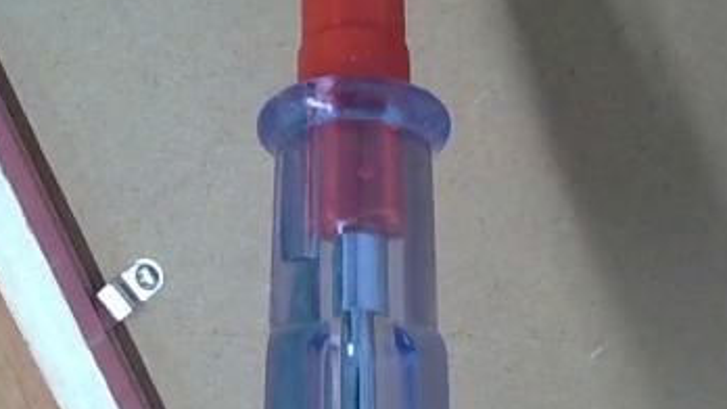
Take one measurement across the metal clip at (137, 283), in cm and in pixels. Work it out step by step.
True size ≈ 1.6 cm
Edges: (105, 310), (160, 265)
Apparent size = √((160 - 105)² + (310 - 265)²) = 71 px
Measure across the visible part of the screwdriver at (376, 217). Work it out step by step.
True size ≈ 1.8 cm
Edges: (274, 217), (433, 217)
Apparent size = 433 - 274 = 159 px
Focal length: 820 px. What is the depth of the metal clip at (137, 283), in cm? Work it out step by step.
Distance from the camera = focal length · true size / apparent size = 820 · 1.6 / 71 = 18.5 cm
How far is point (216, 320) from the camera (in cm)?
17.9
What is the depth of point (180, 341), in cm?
18.2
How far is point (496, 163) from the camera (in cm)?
15.6
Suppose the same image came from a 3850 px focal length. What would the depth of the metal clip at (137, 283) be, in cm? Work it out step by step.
Distance from the camera = focal length · true size / apparent size = 3850 · 1.6 / 71 = 86.8 cm
